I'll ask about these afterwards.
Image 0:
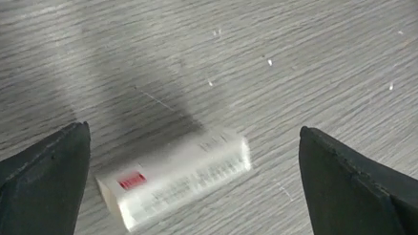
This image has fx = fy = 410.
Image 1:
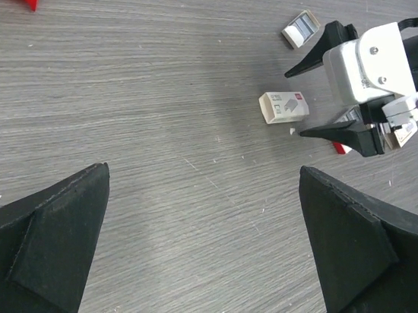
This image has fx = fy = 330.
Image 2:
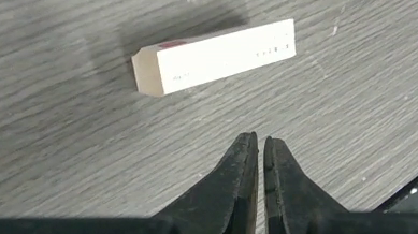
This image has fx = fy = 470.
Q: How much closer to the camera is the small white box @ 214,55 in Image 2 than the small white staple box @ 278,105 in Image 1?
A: 0.193 meters
